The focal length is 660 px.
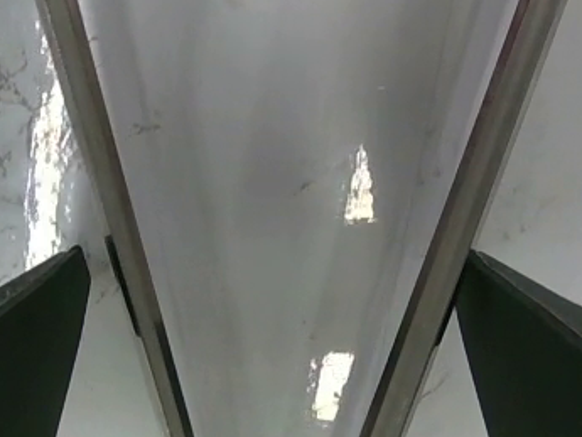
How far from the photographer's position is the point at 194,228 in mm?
153

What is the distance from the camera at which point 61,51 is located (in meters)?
0.142

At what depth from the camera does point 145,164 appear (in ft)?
0.488

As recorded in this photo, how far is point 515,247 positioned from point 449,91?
4.1 cm

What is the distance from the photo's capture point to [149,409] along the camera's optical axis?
16.3cm

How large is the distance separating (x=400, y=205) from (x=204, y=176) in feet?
0.151

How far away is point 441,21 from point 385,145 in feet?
0.100

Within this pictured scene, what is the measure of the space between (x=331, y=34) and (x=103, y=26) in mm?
50

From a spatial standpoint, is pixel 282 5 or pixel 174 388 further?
pixel 174 388

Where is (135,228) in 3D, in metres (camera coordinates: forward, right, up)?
(0.152, -0.036, -0.002)

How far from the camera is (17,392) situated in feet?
0.367

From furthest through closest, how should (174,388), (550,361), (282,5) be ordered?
(174,388), (282,5), (550,361)

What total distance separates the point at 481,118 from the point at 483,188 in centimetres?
1.6

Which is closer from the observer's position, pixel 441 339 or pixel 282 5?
pixel 282 5

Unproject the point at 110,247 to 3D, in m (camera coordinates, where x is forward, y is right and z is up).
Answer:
(0.153, -0.042, -0.007)

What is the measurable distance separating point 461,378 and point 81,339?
0.306 feet

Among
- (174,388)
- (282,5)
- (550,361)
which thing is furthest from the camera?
(174,388)

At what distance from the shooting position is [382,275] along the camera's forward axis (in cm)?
15.9

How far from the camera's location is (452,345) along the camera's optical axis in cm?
16.5

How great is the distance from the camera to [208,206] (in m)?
0.152

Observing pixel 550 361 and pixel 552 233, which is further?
pixel 552 233

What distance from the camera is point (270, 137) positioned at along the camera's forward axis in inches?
5.87

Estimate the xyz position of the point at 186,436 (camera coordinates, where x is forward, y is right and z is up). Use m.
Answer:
(0.166, -0.026, -0.054)
